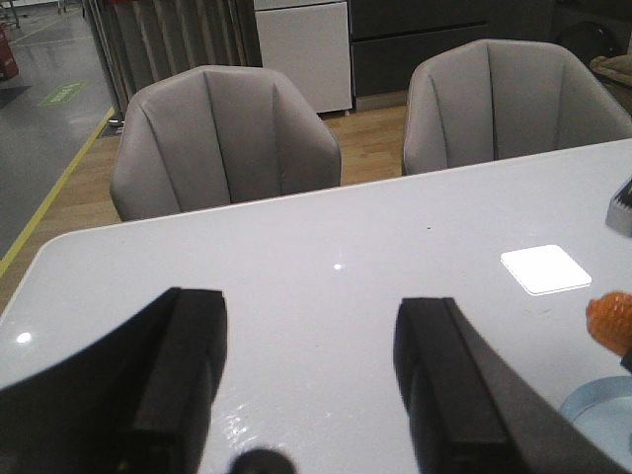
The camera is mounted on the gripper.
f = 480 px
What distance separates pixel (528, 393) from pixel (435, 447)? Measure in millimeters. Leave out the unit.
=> 18
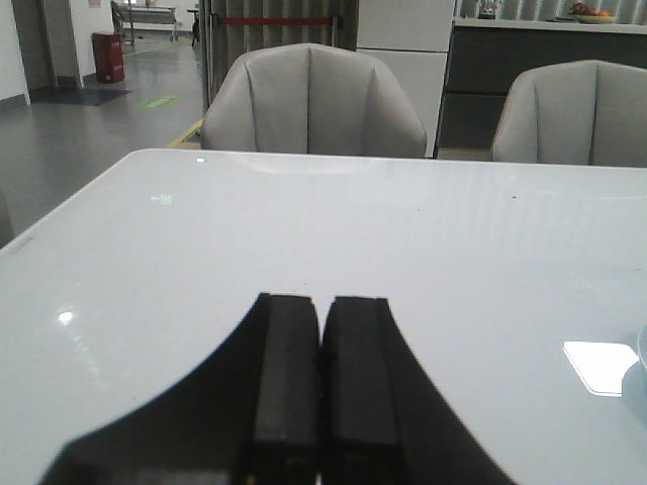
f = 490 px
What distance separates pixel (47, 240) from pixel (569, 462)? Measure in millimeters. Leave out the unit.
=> 537
